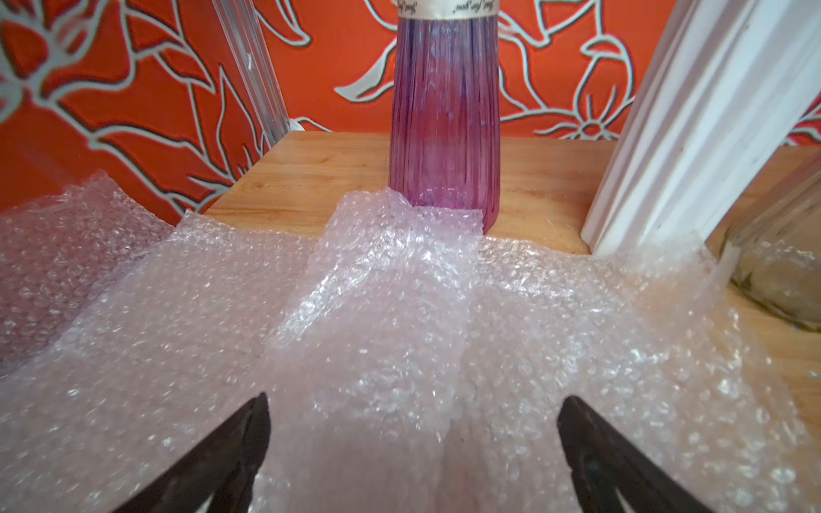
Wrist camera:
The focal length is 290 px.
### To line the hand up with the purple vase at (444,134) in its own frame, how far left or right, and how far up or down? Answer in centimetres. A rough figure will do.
2cm to the right and 6cm up.

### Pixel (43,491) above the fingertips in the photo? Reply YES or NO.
NO.

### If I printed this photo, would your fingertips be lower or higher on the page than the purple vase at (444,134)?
Lower.

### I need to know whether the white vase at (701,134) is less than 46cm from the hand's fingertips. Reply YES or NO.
YES.

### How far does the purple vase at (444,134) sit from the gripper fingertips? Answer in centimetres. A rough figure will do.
17cm.

